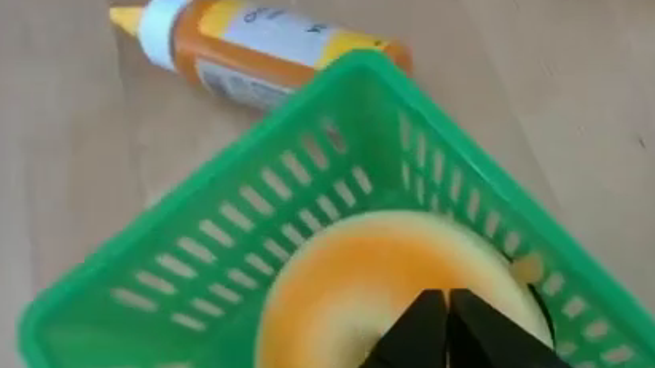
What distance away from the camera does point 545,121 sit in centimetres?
17.3

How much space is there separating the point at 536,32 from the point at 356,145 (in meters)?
0.088

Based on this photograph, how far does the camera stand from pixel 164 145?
212 millimetres

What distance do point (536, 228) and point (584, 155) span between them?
0.256 ft

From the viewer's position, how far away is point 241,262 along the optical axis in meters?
0.157

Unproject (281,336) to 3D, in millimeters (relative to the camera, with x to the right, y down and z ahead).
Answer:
(-11, 39, 131)

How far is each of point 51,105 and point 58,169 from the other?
3.1 cm

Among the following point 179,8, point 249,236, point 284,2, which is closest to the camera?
point 249,236

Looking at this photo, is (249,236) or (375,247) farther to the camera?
(249,236)

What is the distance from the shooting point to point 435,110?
12.2 cm

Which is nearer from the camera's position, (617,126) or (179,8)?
(617,126)

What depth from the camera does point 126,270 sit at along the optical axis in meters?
0.136

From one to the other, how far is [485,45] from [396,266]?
4.24 inches

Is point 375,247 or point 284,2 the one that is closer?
point 375,247

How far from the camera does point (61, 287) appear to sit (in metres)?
0.132

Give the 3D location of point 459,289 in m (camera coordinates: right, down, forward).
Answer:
(0.027, 0.022, 0.103)

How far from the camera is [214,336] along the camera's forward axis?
0.554 ft

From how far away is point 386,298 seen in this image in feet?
0.399

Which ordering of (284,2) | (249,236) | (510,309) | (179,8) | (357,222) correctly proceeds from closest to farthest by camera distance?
1. (510,309)
2. (357,222)
3. (249,236)
4. (179,8)
5. (284,2)

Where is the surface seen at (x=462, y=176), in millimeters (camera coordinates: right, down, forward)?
(32, -2, 121)

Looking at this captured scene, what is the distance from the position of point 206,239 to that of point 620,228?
0.413ft

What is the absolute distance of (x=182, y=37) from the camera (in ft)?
0.613

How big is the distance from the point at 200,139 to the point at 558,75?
136 millimetres
